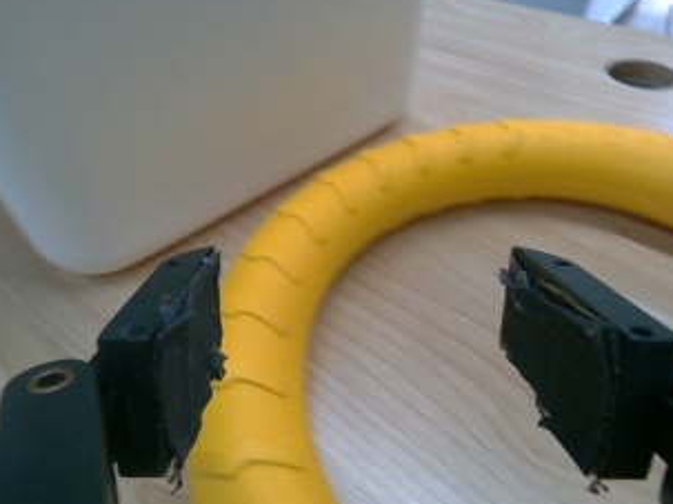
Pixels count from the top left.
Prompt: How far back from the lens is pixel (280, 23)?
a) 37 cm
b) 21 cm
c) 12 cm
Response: b

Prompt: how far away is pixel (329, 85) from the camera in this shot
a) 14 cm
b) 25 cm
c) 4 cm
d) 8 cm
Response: b

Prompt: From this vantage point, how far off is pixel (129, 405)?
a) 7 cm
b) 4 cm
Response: a

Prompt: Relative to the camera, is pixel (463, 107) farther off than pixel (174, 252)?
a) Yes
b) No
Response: a

